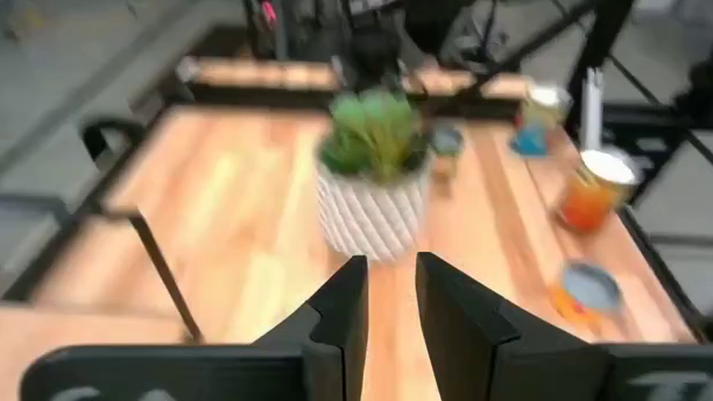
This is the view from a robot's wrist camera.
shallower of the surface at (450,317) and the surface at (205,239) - The surface at (450,317)
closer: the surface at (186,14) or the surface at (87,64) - The surface at (87,64)
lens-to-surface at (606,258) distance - 47.7 centimetres
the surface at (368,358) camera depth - 37.5 centimetres
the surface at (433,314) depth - 8.6 centimetres
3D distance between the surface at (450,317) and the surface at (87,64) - 318.7 centimetres
